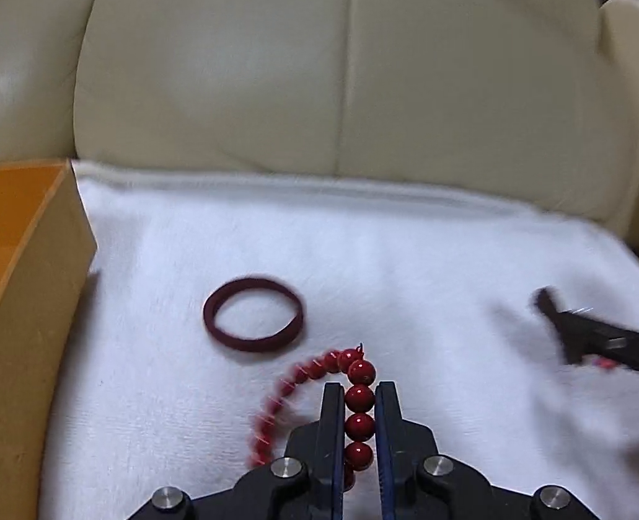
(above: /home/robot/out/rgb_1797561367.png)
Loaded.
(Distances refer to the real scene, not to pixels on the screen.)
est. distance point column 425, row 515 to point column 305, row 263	0.18m.
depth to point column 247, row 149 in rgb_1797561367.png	0.29m.
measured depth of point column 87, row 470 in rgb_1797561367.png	0.12m.
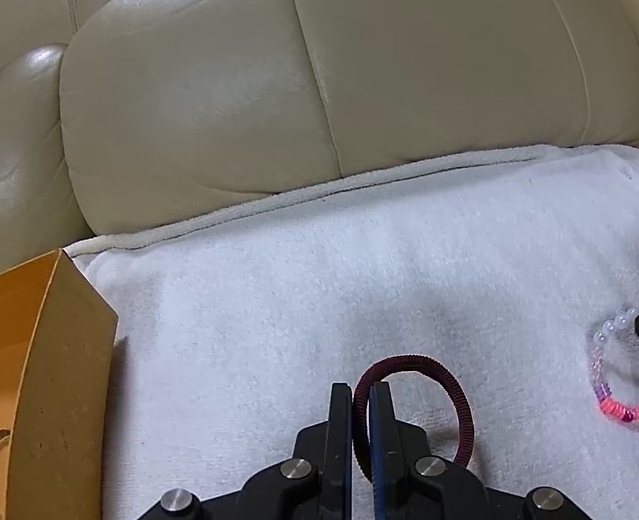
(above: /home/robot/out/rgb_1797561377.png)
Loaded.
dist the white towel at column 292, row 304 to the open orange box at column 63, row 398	0.13m.
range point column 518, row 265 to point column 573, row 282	0.04m.
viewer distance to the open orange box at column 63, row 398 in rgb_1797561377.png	0.14m.
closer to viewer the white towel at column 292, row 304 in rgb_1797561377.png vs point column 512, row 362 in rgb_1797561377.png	Point column 512, row 362 in rgb_1797561377.png.
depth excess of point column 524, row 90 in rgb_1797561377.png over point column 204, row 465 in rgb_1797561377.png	0.14m.
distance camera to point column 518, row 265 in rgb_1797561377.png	0.21m.
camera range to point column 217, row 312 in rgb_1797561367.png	0.20m.
